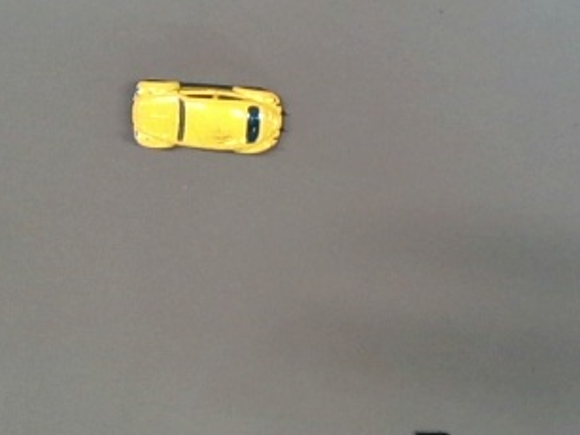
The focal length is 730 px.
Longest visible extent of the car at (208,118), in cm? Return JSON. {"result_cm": 10.6}
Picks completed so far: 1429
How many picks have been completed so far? 1429 picks have been completed so far.
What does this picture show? A small yellow toy car sits on a plain grey surface, with a bit of something dark at the bottom edge.
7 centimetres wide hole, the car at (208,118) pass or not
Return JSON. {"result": true}
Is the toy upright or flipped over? Upright, with its roof facing up.
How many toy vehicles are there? There is one toy vehicle.
